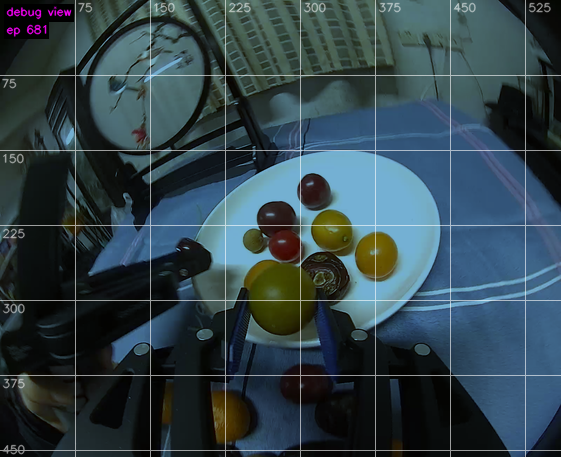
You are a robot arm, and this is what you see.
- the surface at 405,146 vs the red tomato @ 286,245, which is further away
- The surface at 405,146.
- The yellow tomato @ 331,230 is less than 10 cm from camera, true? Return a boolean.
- False
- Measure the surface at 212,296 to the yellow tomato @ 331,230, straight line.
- 12 cm.
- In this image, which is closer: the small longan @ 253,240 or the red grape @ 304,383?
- The red grape.
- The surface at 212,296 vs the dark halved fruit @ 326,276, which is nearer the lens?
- The dark halved fruit @ 326,276.
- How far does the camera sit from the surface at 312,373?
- 11 cm.
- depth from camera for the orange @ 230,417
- 10 cm.
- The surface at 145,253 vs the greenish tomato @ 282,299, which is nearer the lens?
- The greenish tomato @ 282,299.
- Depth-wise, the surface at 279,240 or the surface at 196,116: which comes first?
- The surface at 279,240.
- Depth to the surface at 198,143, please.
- 36 cm.
